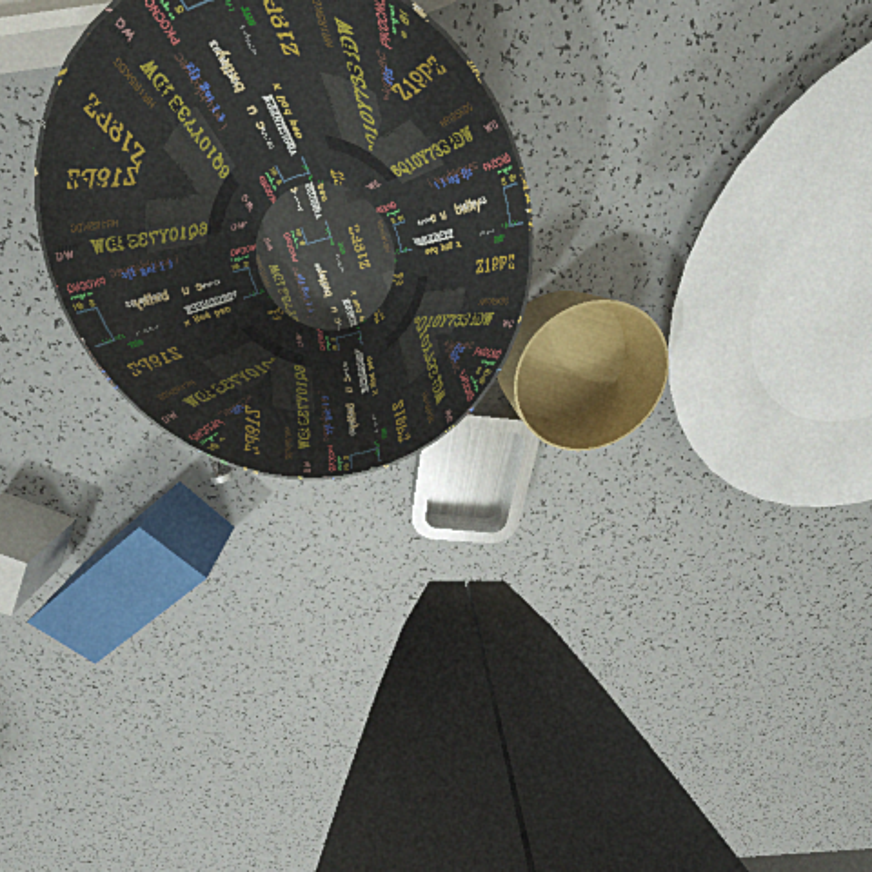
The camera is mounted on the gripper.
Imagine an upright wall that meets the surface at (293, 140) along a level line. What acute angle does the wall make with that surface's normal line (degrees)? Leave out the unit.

56

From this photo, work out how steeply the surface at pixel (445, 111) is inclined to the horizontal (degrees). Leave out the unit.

62

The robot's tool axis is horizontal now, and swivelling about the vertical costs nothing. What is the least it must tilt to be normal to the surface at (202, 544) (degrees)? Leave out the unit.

0

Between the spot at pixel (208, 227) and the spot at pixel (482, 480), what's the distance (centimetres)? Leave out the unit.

17.7

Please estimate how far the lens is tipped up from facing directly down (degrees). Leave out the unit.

24

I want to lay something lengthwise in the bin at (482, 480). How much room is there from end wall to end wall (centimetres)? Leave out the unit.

6.1

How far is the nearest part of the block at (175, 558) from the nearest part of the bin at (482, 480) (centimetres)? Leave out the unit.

10.4

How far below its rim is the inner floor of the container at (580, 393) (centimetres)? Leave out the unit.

3.7

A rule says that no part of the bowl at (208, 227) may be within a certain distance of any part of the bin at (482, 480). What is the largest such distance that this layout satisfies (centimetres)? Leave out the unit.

3.6

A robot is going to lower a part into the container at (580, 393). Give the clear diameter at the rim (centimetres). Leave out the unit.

6.5

